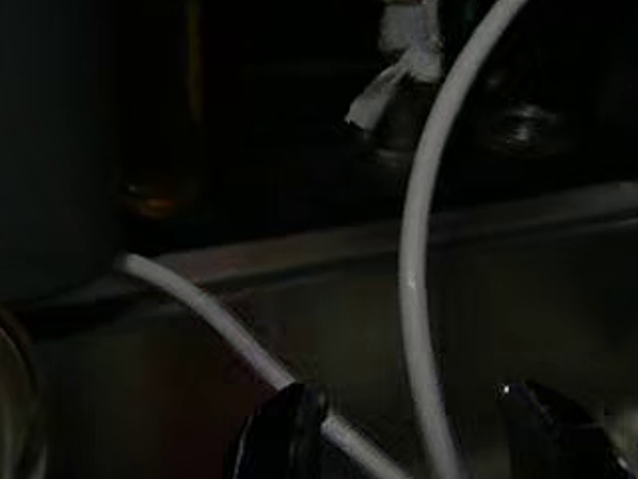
<question>Is it pixel (599, 191) or pixel (30, 287) that's farther from the camera? Answer in a sentence.</question>
<answer>Pixel (599, 191) is the farther one.</answer>
<question>How much distance separates the camera from pixel (476, 293)? Tell me briefly.</question>
<answer>Looks like 48.8 cm.</answer>
<question>Say which is nearer to the lens: pixel (102, 251) or pixel (535, 207). Answer in a sentence.</question>
<answer>Pixel (102, 251) is closest.</answer>
<question>Tell me the distance from the viewpoint to pixel (94, 14). Answer in a sentence.</question>
<answer>Pixel (94, 14) sits about 34.1 cm away.</answer>
<question>Give the depth of pixel (42, 84) relative to the camera. Answer in a sentence.</question>
<answer>That's 32.8 cm.</answer>
